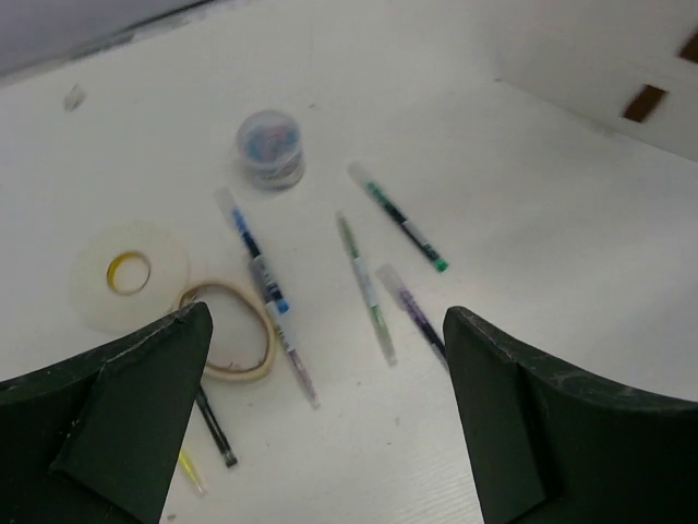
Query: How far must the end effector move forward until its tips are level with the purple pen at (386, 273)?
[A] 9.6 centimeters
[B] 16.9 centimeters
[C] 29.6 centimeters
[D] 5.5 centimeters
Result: B
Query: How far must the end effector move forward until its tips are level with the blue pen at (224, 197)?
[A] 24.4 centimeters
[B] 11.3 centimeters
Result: A
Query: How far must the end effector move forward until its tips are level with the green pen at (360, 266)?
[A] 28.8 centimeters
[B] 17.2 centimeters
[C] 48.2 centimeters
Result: B
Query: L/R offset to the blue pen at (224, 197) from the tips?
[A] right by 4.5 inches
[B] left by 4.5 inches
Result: B
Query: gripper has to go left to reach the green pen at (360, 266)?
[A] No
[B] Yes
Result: A
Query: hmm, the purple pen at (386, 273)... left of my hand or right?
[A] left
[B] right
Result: B
